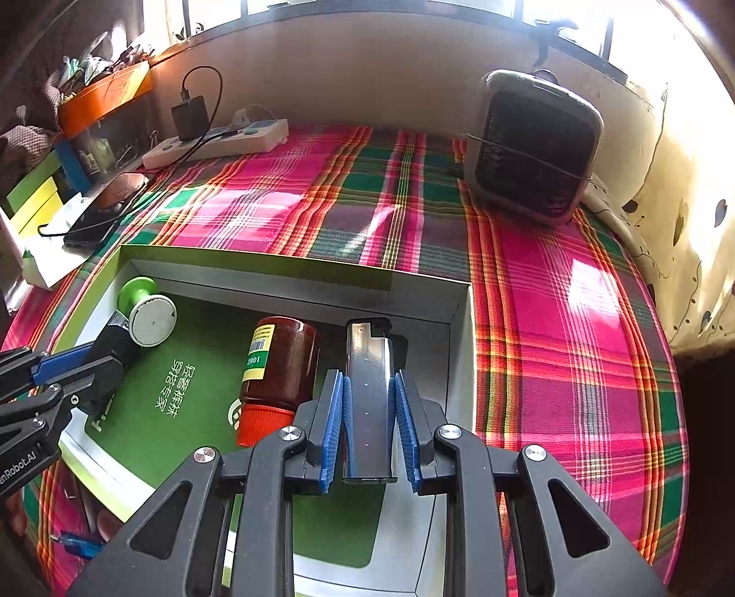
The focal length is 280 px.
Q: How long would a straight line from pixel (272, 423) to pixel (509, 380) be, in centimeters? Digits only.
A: 12.2
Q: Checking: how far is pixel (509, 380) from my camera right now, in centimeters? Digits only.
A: 13.8
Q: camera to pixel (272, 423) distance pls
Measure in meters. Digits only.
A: 0.097
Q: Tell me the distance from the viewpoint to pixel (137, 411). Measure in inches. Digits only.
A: 4.6
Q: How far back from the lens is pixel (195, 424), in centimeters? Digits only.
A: 11.8
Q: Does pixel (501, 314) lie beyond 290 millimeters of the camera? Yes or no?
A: no
